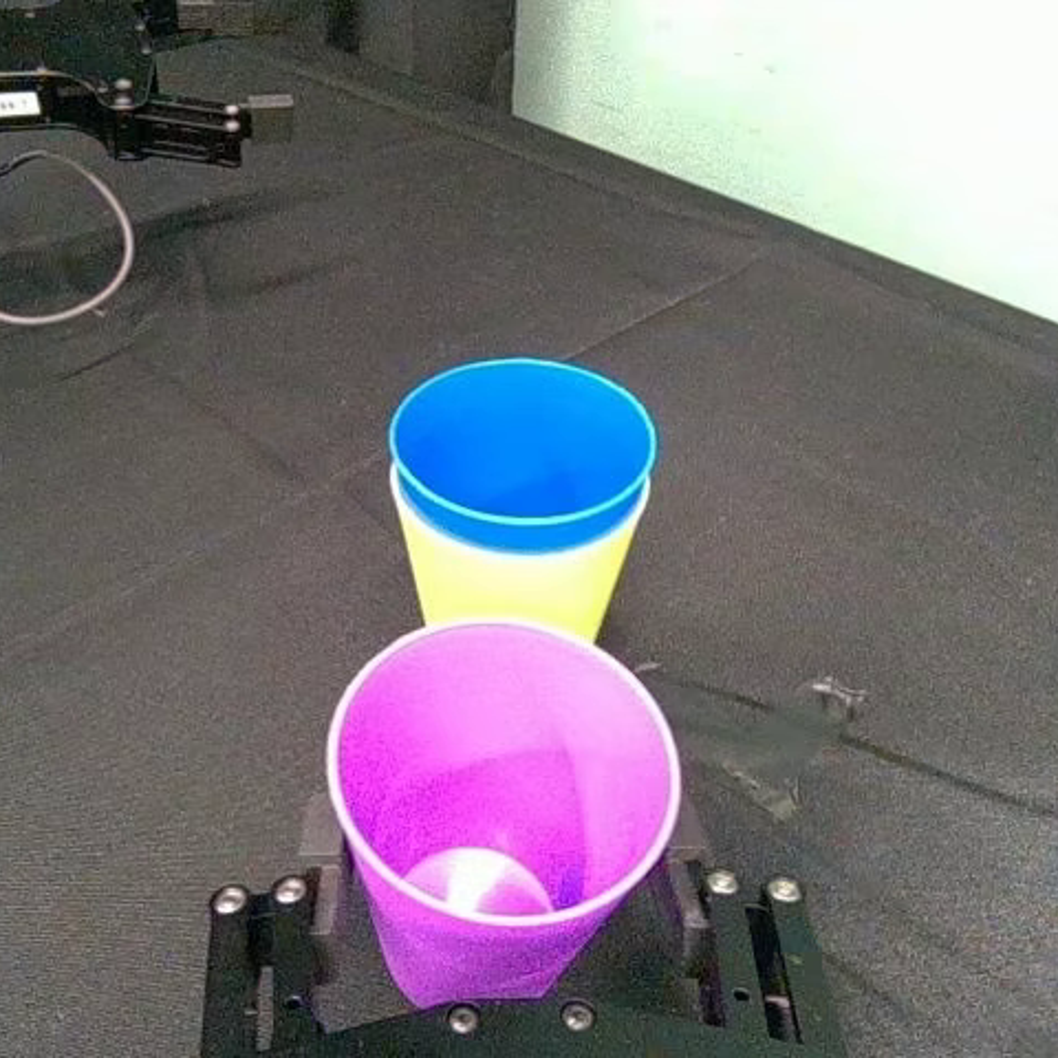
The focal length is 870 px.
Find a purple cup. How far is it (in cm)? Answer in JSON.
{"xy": [505, 761], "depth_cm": 18.9}
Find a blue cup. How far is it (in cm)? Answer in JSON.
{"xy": [525, 457], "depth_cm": 24.4}
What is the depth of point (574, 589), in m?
0.21
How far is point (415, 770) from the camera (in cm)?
18.6
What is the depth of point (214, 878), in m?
0.23
